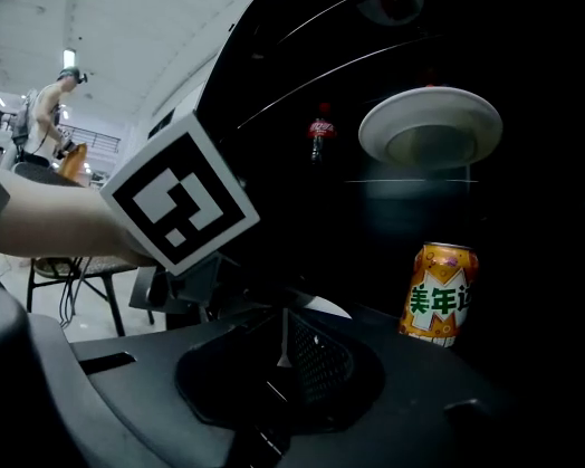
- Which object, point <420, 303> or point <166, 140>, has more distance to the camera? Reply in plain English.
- My answer is point <420, 303>.
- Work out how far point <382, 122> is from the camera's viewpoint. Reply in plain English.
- Point <382, 122> sits about 12.5 cm away.
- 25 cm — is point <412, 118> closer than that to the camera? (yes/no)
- Yes
